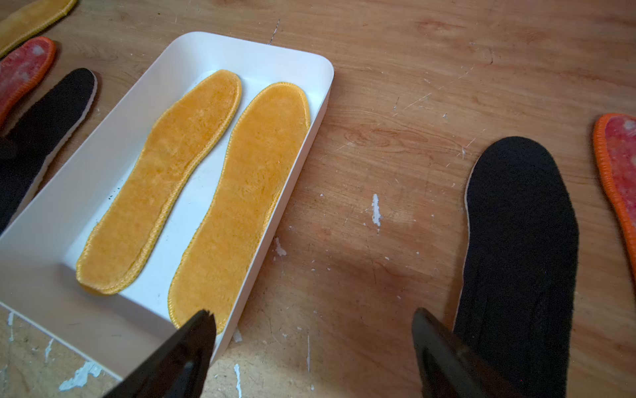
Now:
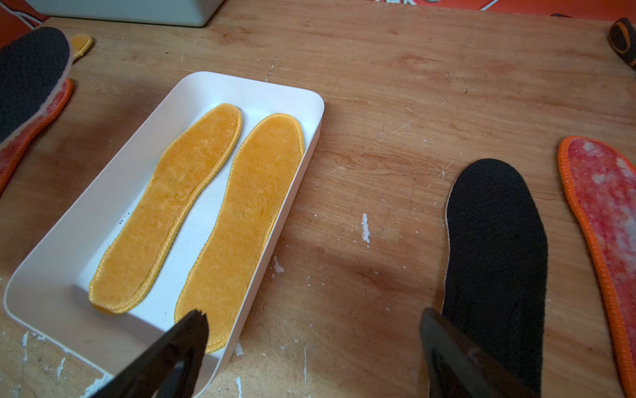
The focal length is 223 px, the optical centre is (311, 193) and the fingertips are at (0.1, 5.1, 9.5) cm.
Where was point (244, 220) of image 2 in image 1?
[243, 198]
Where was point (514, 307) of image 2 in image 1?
[538, 300]
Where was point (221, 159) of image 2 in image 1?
[219, 131]
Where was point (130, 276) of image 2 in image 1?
[120, 255]
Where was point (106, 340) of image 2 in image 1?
[96, 323]
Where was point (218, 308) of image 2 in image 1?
[214, 292]
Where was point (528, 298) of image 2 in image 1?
[555, 290]
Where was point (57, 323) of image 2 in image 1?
[44, 304]
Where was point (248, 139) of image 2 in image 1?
[248, 110]
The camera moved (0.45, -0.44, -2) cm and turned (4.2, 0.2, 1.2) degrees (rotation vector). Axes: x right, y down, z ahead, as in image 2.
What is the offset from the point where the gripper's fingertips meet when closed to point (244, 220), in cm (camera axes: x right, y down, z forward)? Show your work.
Same point in image 1: (243, 198)
Lens distortion: small
Without the rotation = (243, 198) rotated by (-4.2, -0.2, -1.2) degrees = (242, 216)
Parallax in y = 216 - 220 = -4 px, too small to triangulate
Depth ~ 21.7 cm
Right of the camera ~ -6.5 cm
Down from the camera ~ 2.4 cm
From the fingertips = (right, down, depth) - fingertips = (-6.5, 2.4, 21.7) - (0.1, 5.1, 9.5) = (-6.6, -2.7, 12.2) cm
If I closed now, would that point be between the fingertips? no
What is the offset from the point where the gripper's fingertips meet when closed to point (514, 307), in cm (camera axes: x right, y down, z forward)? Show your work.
Same point in image 1: (538, 300)
Lens distortion: small
Without the rotation = (538, 300) rotated by (-4.2, -0.2, -1.2) degrees = (548, 315)
Parallax in x = 548 - 514 = 34 px
Pixels from centre = 548 - 311 = 237 px
Depth = (focal length * move right - pixels from centre * move ahead) / parallax = (223 * 0.45 - 237 * (-2)) / 34 = (100.35 - (-474)) / 34 = 574.35 / 34 = 16.9 cm
Right of the camera ~ 15.4 cm
Down from the camera ~ 8.1 cm
From the fingertips = (right, down, depth) - fingertips = (15.4, 8.1, 16.9) - (0.1, 5.1, 9.5) = (15.3, 3.0, 7.4) cm
If I closed now, would that point be between the fingertips? no
